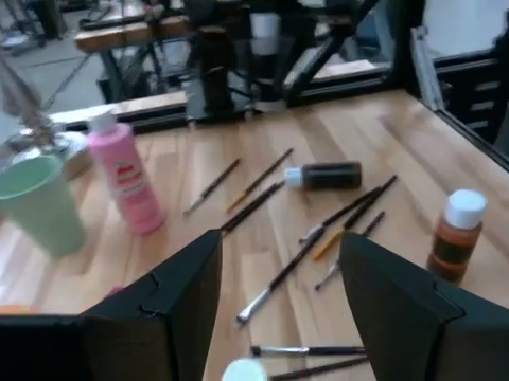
With the white cap near [466, 206] as the reference, the bottle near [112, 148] lies to the left in the picture.
The bottle is the target; the vertical direction the white cap near [466, 206] needs to travel in the image is up.
